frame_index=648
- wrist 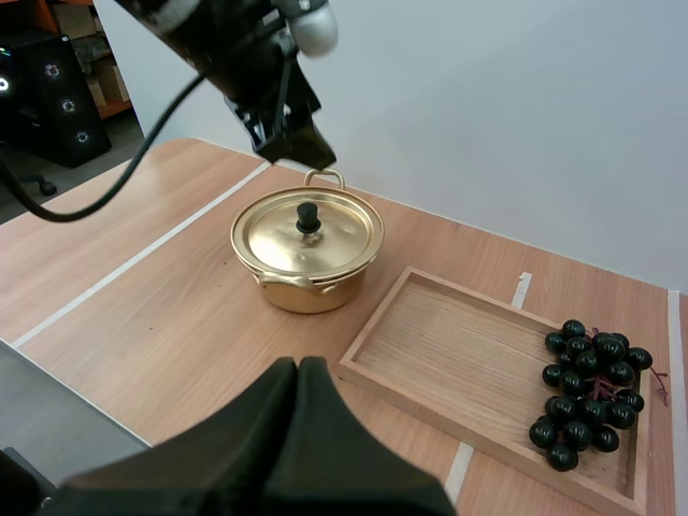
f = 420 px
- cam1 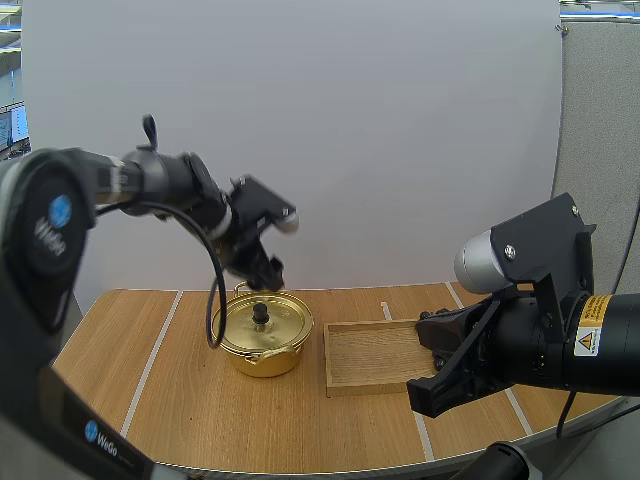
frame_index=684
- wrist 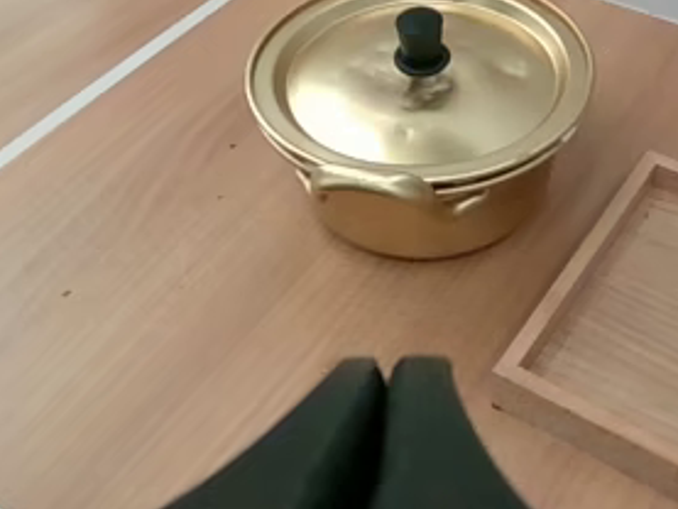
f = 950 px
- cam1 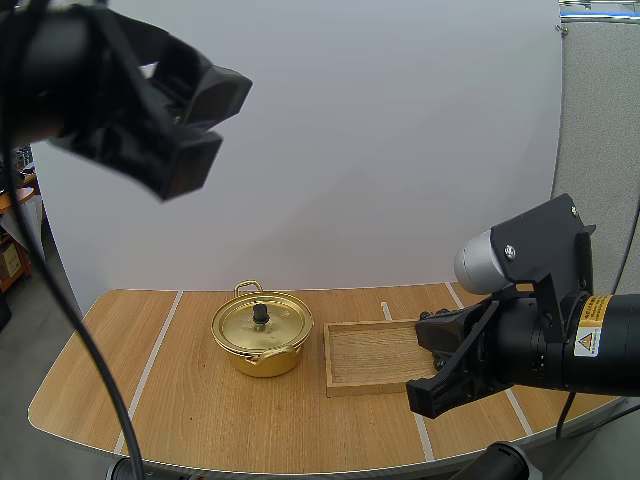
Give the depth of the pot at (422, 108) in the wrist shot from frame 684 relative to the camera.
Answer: about 43.8cm
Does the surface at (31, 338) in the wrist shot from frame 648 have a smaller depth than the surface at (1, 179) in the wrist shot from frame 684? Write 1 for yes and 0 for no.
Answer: 1
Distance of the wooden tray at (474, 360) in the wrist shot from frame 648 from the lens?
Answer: about 41.7cm
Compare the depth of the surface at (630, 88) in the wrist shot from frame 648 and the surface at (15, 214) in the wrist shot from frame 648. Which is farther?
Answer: the surface at (15, 214) in the wrist shot from frame 648
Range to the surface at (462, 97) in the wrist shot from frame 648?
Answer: about 49.3cm
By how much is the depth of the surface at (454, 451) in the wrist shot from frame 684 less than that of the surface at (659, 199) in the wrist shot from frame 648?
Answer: 36.0cm
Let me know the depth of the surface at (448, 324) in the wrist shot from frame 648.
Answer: about 45.1cm
